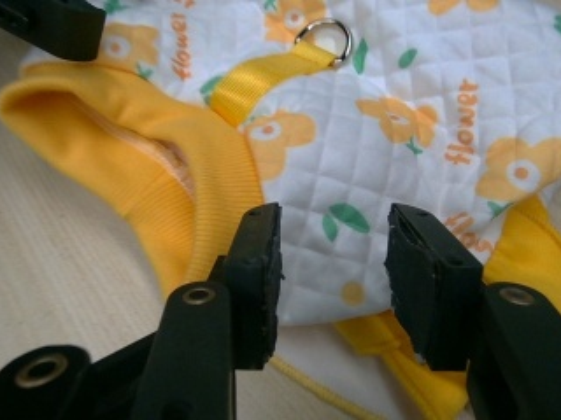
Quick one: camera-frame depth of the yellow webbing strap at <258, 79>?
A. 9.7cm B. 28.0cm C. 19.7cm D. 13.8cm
D

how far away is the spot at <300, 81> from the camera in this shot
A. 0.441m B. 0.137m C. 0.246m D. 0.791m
B

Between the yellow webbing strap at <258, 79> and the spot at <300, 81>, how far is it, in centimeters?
1.5cm.

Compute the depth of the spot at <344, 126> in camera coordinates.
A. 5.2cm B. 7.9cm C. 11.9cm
C

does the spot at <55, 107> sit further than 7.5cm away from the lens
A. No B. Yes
B

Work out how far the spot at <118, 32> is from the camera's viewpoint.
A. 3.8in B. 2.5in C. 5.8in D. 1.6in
C

